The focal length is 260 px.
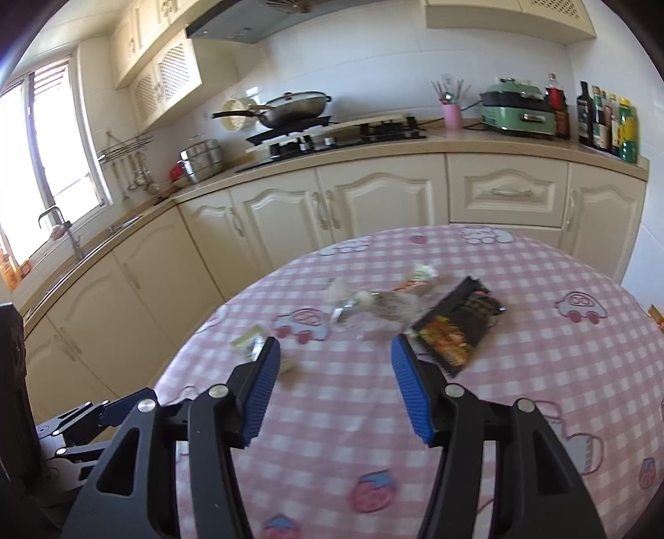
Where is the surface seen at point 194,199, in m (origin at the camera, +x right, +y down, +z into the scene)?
(-0.672, -0.375, 1.052)

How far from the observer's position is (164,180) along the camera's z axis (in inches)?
58.54

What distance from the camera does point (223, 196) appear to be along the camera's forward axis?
0.98 metres

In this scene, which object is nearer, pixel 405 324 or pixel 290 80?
pixel 405 324

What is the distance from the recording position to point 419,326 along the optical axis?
0.657ft

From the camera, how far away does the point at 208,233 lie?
45.57 inches

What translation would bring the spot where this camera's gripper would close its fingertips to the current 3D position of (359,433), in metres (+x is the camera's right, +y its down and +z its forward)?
(0.016, 0.073, 0.026)

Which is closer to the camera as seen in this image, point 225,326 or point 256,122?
point 225,326

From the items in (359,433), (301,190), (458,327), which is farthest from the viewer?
(301,190)

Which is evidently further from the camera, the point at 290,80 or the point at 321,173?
the point at 290,80

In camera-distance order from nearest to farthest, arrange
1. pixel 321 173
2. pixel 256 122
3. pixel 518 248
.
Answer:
pixel 518 248 < pixel 321 173 < pixel 256 122

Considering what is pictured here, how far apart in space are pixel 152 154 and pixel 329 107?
4.321 ft

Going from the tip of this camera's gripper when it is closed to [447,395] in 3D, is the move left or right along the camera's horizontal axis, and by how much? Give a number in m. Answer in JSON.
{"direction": "right", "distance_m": 0.037}

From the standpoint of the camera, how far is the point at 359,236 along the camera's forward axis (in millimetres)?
891

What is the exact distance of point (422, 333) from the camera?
0.20 m

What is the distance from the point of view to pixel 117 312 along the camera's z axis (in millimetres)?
820

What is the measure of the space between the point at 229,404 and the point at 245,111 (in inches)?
43.93

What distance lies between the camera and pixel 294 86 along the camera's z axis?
109.8 centimetres

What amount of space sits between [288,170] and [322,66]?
2.460 ft

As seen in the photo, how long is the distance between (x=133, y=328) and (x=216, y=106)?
1431 mm

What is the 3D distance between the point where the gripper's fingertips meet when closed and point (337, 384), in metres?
0.08

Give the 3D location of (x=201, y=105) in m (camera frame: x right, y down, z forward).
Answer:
(-0.921, -1.194, 1.296)

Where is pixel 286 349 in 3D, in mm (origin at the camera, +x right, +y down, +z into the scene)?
(-46, 70, 238)

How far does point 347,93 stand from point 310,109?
308 millimetres

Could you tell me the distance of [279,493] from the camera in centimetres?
12.4

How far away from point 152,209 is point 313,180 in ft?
3.00

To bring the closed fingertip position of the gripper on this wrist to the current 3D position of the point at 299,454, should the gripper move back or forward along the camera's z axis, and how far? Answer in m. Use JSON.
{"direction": "forward", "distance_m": 0.019}
